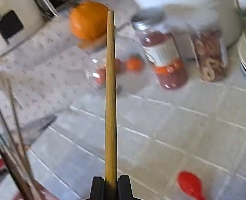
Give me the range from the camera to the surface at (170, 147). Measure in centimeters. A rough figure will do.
about 32 cm
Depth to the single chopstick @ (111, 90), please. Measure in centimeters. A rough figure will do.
about 15 cm
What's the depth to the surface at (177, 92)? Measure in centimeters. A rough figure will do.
about 40 cm
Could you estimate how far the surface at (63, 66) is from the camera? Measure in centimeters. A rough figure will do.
about 67 cm
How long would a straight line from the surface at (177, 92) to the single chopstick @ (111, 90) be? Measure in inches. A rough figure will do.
about 11 in
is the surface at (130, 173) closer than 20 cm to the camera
no
